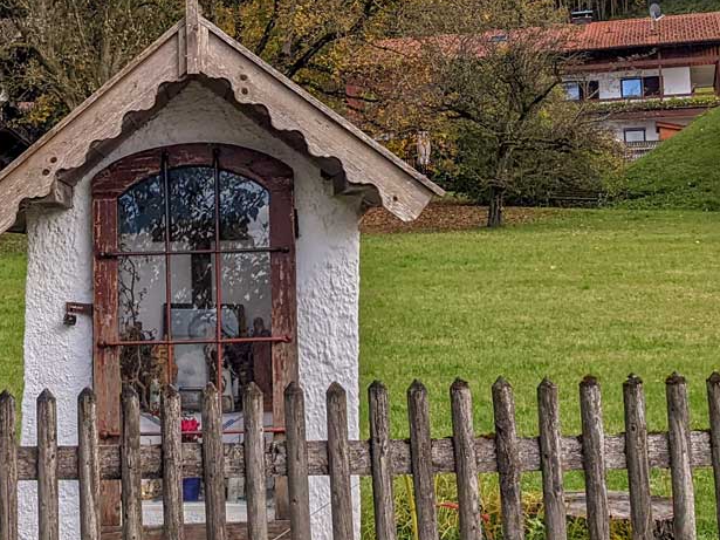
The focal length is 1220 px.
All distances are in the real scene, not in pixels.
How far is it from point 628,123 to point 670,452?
5530 cm

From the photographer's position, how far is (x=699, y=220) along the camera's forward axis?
111 ft

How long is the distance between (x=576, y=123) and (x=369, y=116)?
395 inches

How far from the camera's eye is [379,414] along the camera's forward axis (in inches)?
166

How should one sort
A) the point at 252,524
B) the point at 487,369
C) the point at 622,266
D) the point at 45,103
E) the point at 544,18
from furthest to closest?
1. the point at 544,18
2. the point at 45,103
3. the point at 622,266
4. the point at 487,369
5. the point at 252,524

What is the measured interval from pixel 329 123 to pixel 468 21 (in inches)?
1207

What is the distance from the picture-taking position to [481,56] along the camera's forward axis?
35.8 m

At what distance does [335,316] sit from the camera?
555 cm

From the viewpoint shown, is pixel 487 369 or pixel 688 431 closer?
pixel 688 431

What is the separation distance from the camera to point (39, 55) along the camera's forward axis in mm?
26989

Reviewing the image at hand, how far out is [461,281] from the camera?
21395 millimetres

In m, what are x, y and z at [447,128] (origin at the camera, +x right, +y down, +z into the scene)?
(2.25, -3.73, 32.64)

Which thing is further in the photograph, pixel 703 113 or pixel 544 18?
pixel 703 113

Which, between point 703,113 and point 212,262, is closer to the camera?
point 212,262

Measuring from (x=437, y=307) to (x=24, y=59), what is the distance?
1946 centimetres

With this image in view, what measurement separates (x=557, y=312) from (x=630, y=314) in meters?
0.99

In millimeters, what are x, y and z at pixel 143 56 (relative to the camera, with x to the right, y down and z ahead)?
(-914, -902, 5076)

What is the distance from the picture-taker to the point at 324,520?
5.50m

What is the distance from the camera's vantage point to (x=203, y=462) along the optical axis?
427 cm

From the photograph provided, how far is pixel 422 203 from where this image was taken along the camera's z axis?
543 centimetres

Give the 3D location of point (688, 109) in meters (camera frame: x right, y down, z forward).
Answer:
(14.66, -7.27, 57.52)

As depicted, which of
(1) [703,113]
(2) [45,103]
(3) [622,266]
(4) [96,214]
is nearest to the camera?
(4) [96,214]

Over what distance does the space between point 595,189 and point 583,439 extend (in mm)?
36594
